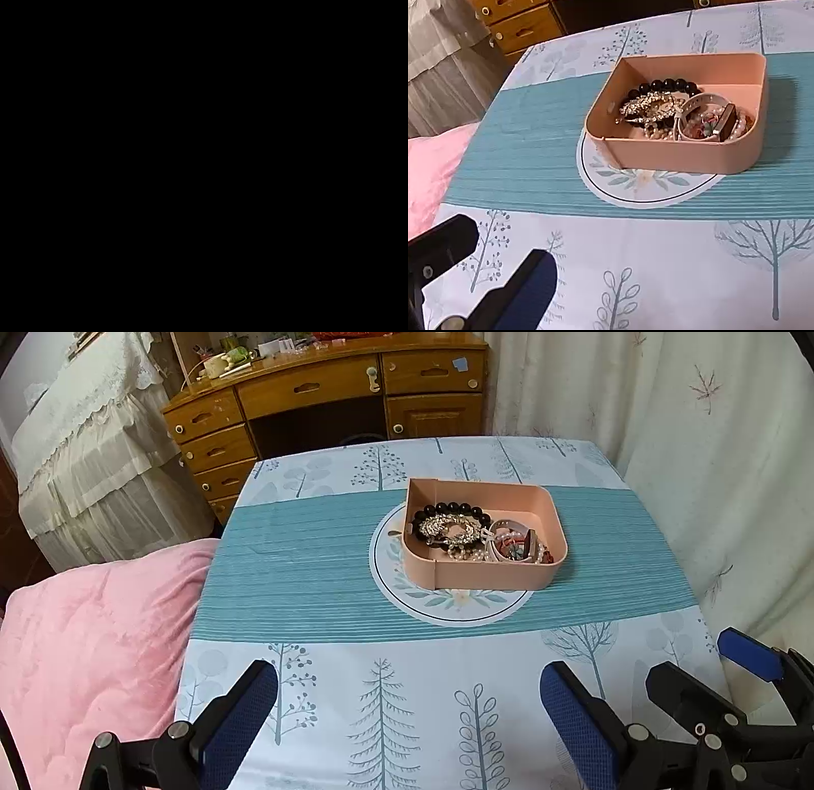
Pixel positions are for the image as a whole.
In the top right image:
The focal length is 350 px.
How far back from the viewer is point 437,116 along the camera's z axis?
1.625m

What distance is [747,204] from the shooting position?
0.277 meters

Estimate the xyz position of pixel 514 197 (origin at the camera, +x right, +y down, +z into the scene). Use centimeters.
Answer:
(-12.0, 3.9, 40.9)

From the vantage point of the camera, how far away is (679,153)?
0.993 feet

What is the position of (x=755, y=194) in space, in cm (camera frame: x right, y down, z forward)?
(12.5, 2.7, 27.8)

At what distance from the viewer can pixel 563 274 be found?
0.315 metres

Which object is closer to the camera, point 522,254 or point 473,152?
point 522,254

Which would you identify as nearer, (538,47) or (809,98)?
(809,98)

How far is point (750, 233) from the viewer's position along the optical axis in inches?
10.26

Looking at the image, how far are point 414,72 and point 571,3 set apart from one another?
33.84 inches

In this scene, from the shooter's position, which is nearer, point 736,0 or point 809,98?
point 809,98

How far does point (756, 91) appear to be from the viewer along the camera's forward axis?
0.348 metres

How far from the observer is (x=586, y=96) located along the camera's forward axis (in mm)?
470

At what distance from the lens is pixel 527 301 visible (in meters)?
0.097

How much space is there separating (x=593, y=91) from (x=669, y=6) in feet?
3.452

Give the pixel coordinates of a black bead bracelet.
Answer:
(668, 86)

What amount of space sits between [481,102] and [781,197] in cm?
144.6

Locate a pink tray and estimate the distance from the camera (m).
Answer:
(685,159), 0.308 m

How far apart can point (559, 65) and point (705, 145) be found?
36.0cm
